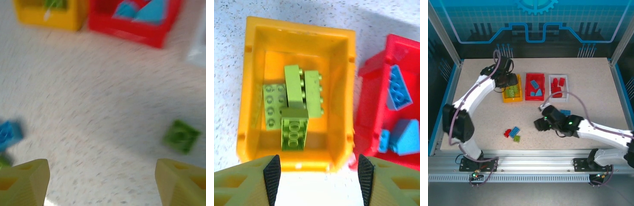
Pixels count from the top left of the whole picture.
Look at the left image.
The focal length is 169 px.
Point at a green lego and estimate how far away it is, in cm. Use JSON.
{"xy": [181, 135], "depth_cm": 19.7}
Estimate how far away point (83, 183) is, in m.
0.223
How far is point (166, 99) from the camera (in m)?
0.233
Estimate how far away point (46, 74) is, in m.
0.289
